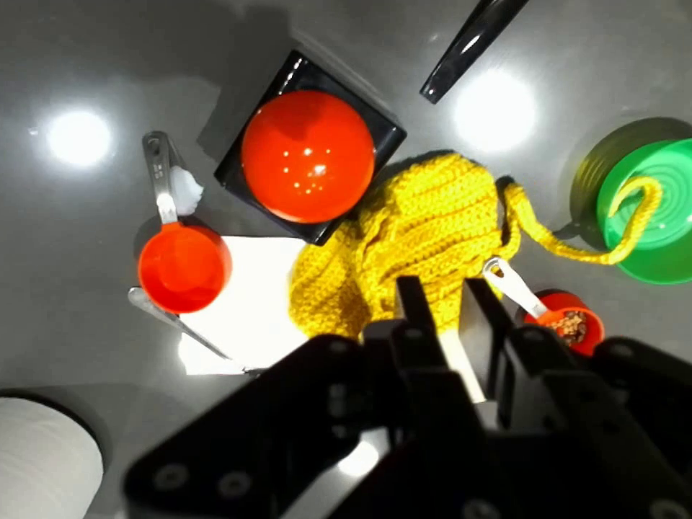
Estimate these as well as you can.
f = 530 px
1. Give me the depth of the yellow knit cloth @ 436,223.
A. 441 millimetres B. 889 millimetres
A. 441 millimetres
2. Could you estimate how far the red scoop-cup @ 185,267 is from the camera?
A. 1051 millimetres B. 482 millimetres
B. 482 millimetres
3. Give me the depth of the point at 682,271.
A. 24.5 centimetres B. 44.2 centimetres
B. 44.2 centimetres
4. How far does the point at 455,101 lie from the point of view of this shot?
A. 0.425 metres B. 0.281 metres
A. 0.425 metres
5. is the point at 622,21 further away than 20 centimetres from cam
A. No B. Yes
B. Yes
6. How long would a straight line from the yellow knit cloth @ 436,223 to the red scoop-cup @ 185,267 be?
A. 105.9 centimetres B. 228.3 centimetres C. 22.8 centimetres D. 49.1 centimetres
C. 22.8 centimetres
